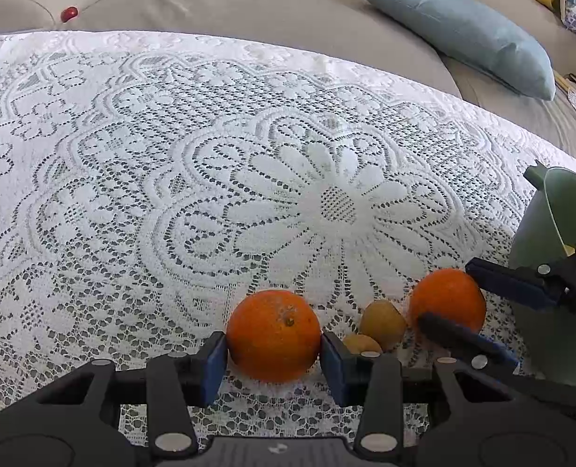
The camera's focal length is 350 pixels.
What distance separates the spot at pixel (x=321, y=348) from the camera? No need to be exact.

15 centimeters.

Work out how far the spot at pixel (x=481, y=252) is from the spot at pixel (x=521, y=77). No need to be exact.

52 centimeters.

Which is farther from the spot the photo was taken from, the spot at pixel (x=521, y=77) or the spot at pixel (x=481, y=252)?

The spot at pixel (x=521, y=77).

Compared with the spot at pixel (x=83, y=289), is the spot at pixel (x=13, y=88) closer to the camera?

No.

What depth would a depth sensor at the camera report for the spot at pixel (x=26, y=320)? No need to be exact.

15 centimeters.

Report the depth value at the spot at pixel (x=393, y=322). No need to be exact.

17 centimeters.

